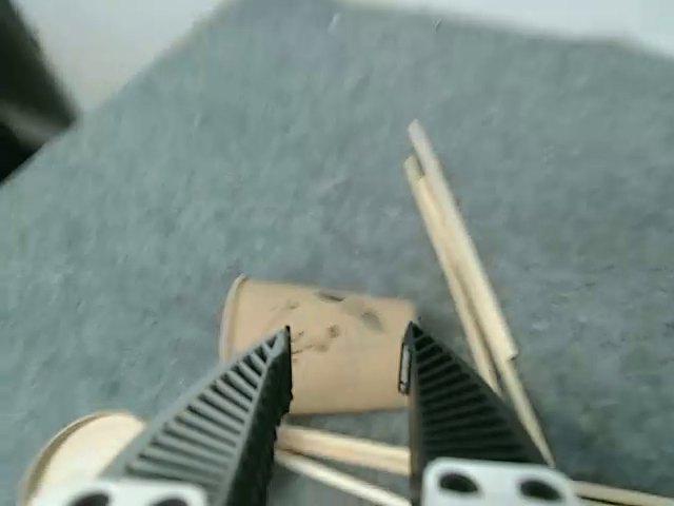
Can you tell if pixel [518, 28] is more than 56 cm away from the camera?
=> Nope.
Say whether pixel [427, 439] sits closer to the lens than pixel [370, 279] does.
=> Yep.
What's the distance to pixel [614, 358] from the camera position? Use centimetres.
=> 24.1 cm.
